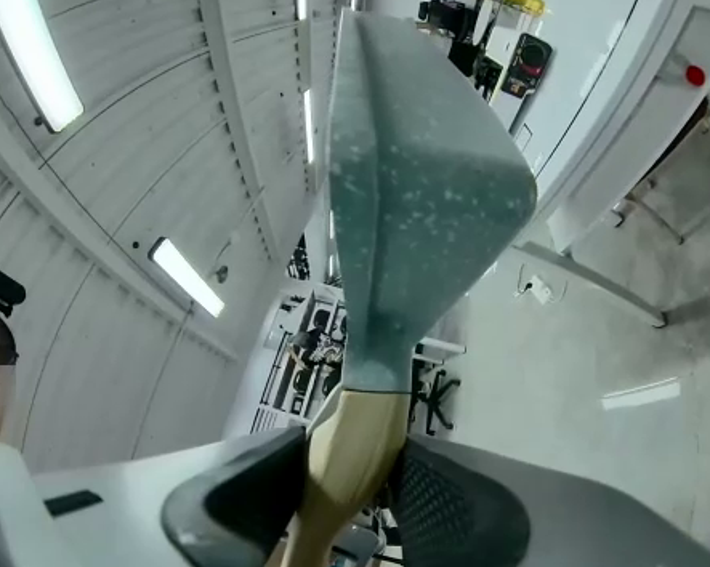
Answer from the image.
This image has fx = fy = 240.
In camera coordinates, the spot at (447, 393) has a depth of 7ft.
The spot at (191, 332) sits 8ft from the camera.
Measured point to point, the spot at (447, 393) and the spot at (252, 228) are 11ft apart.
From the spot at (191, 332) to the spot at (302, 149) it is 13ft.
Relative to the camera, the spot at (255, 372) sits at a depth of 14ft.
